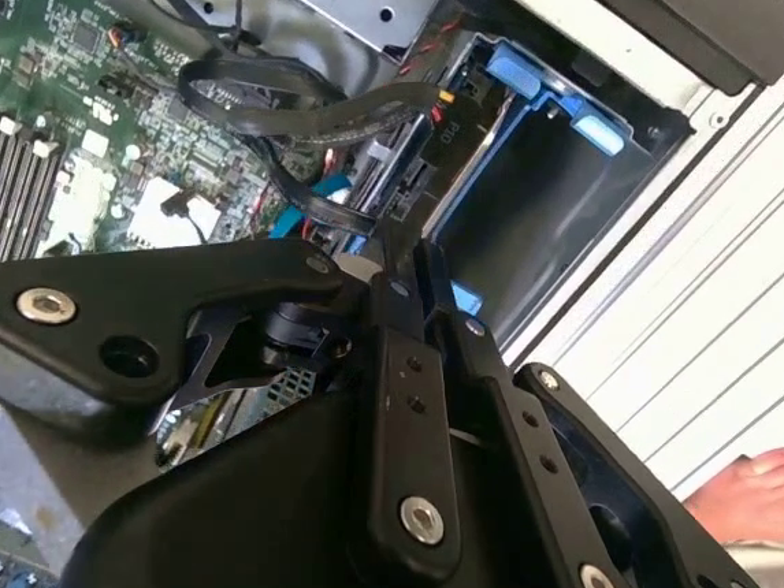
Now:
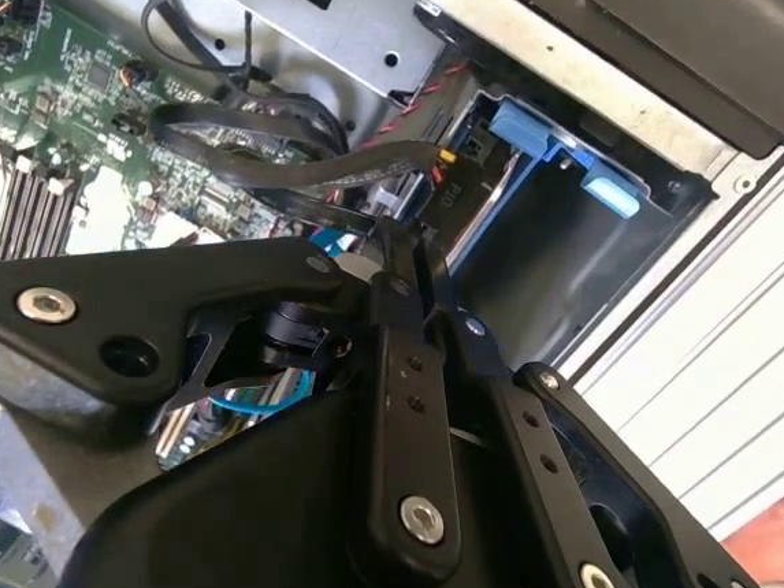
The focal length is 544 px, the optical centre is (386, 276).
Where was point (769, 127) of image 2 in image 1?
[741, 65]
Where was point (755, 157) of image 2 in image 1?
[729, 94]
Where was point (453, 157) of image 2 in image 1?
[452, 98]
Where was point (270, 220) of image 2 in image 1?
[259, 185]
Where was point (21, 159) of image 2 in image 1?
[4, 120]
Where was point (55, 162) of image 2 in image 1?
[39, 124]
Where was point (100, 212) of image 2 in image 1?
[85, 178]
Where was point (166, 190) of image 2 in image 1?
[153, 155]
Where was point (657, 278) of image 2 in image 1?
[639, 212]
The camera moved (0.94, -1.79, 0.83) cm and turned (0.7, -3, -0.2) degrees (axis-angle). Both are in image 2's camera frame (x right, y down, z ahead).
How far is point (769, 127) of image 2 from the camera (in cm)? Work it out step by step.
Same point in image 1: (741, 65)
Lens distortion: small
With the camera's turn undone = (741, 65) rotated by (-0.7, 3, 0.2) degrees = (782, 66)
Parallax in y = 66 - 127 = -61 px
Pixels from centre = 66 - 276 = -210 px
Depth = (focal length × move down - pixels from centre × move ahead) / parallax = (544 × (-1.79) - (-210) × 0.83) / (-61) = (-973.76 - (-174.3)) / (-61) = -799.46 / (-61) = 13.1 cm
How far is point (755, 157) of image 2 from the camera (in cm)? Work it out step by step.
Same point in image 1: (729, 94)
Lens distortion: small
With the camera's turn undone = (729, 94) rotated by (-0.7, 3, 0.2) degrees = (769, 96)
Parallax in y = 96 - 157 = -61 px
Pixels from centre = 96 - 276 = -180 px
Depth = (focal length × move down - pixels from centre × move ahead) / parallax = (544 × (-1.79) - (-180) × 0.83) / (-61) = (-973.76 - (-149.4)) / (-61) = -824.36 / (-61) = 13.5 cm
